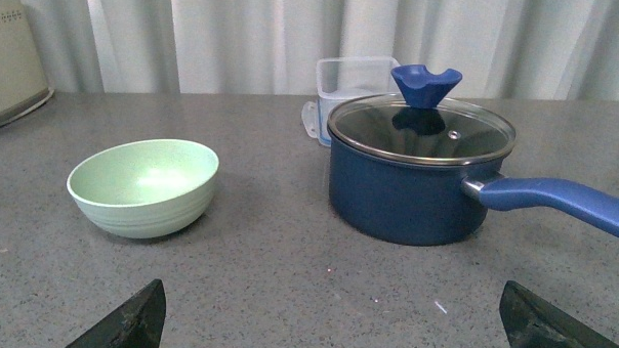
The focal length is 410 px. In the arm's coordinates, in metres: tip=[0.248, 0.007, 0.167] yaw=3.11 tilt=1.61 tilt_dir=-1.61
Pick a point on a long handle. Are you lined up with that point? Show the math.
Long handle: at (552, 200)
Spot straight below the gripper: below the picture
Offset right in the picture ≈ 0.161 m
Offset up in the picture ≈ 0.156 m
Picture right, in the arm's axes = (cos(yaw), sin(yaw)) = (cos(3.11), sin(3.11)) = (-1.000, 0.032)
Picture up, in the arm's axes = (-sin(yaw), cos(yaw)) = (-0.032, -1.000)
Move = offset right × picture right + offset up × picture up = 0.161 × (-1.000, 0.032) + 0.156 × (-0.032, -1.000) = (-0.166, -0.151) m
Target = tip + move = (0.248, 0.007) + (-0.166, -0.151) = (0.082, -0.144) m
Length of the move = √((-0.166)² + (-0.151)²) = 0.224 m
Lined up (within 0.02 m)? 0.224 ≥ 0.02, so no
